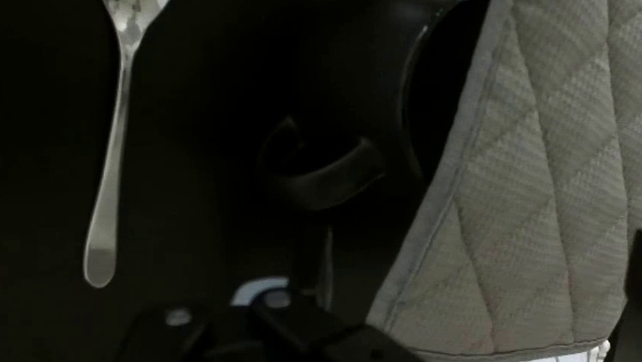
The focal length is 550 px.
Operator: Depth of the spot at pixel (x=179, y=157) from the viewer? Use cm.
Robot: Around 27.8 centimeters.
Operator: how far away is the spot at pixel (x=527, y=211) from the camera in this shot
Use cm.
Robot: Roughly 24.9 centimeters.
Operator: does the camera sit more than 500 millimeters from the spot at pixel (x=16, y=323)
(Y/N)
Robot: N.
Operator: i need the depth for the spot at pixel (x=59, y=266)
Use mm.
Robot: Approximately 262 millimeters.
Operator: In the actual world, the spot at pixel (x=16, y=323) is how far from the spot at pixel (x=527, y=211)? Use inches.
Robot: approx 9.2 inches
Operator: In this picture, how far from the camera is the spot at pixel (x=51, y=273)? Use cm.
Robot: About 26.1 centimeters.
